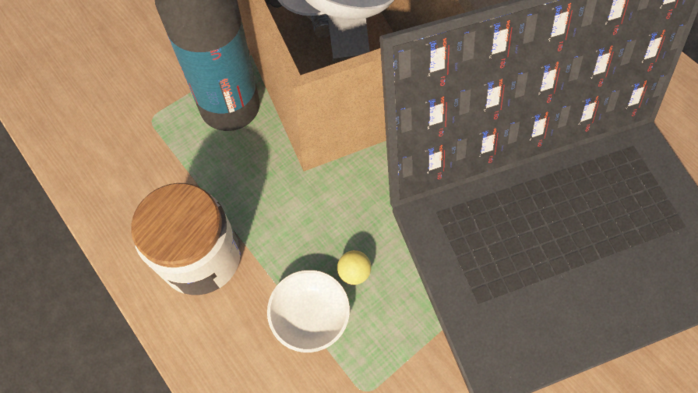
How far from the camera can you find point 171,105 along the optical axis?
687mm

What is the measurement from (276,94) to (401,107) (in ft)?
0.556

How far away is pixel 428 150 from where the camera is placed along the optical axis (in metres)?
0.579

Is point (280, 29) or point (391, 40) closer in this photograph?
point (391, 40)

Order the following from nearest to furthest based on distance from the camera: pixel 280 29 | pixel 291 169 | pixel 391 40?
1. pixel 391 40
2. pixel 291 169
3. pixel 280 29

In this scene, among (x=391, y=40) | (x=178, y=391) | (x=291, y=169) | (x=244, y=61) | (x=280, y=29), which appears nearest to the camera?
(x=391, y=40)

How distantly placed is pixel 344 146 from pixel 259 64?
151 mm

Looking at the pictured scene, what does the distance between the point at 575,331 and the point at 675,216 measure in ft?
0.626

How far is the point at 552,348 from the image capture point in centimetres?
56.4

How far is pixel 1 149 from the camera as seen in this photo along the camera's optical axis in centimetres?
137.3

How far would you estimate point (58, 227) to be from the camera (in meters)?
1.292

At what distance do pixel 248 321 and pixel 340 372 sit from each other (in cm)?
11.2

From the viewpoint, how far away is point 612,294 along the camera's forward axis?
1.932 feet

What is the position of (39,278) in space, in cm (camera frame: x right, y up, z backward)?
(-70.5, -18.7, -124.1)

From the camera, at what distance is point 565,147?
0.656 meters

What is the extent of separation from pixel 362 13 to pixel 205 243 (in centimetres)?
28.4

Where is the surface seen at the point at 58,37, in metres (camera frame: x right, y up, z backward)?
(-0.388, 0.213, -0.729)

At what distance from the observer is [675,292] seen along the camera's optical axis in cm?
59.2

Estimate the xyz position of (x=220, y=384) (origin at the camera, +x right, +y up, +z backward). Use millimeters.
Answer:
(-131, -191, -556)

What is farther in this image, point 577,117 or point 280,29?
point 280,29

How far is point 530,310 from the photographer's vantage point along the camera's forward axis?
0.579 meters

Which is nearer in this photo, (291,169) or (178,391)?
(178,391)

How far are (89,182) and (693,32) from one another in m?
1.671
